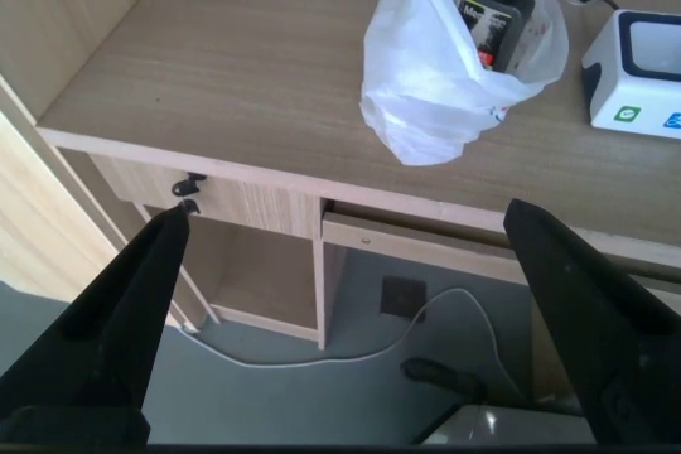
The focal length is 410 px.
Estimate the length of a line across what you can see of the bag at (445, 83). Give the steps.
True size ≈ 16.3 cm
Edge pixels: (362, 83), (549, 83)
Size in the image = 549 - 362 = 187 px
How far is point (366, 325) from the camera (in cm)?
101.0
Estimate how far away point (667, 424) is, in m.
0.071
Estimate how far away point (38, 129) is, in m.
0.435
